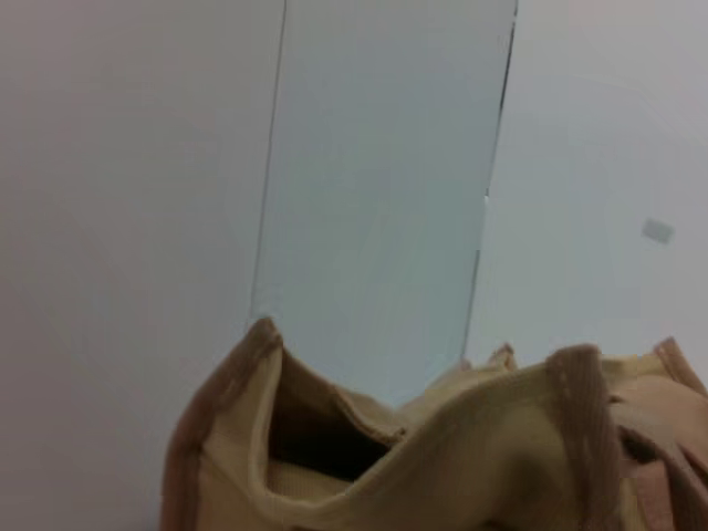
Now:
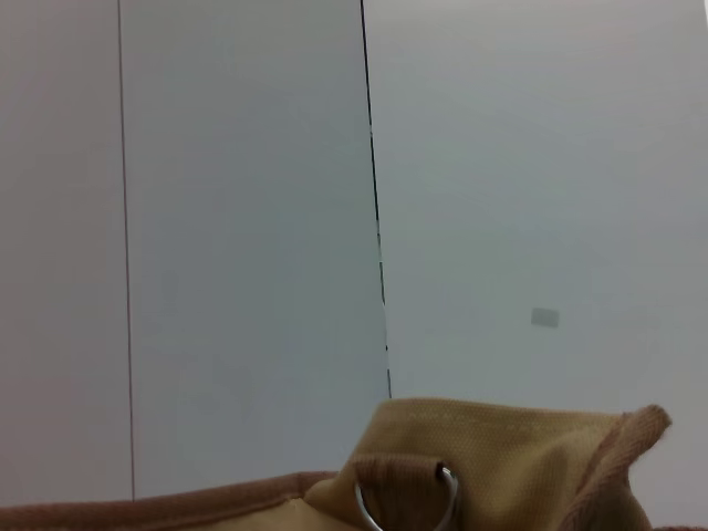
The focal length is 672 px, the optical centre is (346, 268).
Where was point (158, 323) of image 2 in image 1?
[293, 166]
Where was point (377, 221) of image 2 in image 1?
[504, 96]
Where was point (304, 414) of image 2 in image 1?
[400, 278]
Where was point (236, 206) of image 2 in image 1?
[381, 55]
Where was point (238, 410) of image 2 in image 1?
[346, 263]
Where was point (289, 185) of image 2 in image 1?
[433, 41]
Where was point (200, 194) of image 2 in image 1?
[352, 36]
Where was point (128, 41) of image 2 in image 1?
out of view
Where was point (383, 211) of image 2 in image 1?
[513, 86]
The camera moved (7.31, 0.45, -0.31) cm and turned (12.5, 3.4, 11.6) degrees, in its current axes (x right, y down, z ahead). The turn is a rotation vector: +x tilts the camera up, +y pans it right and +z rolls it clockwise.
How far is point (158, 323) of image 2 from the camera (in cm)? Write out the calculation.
Same point in image 1: (293, 166)
Lens distortion: small
Corrected for the turn = (293, 166) rotated by (-12.5, -3.4, -11.6) degrees = (249, 329)
Shift in x = 249 − 158 = 91 px
Pixels from centre = 249 − 346 = -97 px
Depth = (focal length × move right − pixels from centre × move ahead) / shift = (672 × 7.31 − (-97) × (-0.31)) / 91 = (4912.32 − 30.07) / 91 = 4882.25 / 91 = 53.7 cm
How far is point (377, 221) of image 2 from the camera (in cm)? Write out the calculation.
Same point in image 1: (504, 96)
Lens distortion: small
Corrected for the turn = (504, 96) rotated by (-12.5, -3.4, -11.6) degrees = (436, 224)
Shift in x = 436 − 377 = 59 px
Pixels from centre = 436 − 346 = 90 px
Depth = (focal length × move right − pixels from centre × move ahead) / shift = (672 × 7.31 − 90 × (-0.31)) / 59 = (4912.32 − (-27.9)) / 59 = 4940.22 / 59 = 83.7 cm
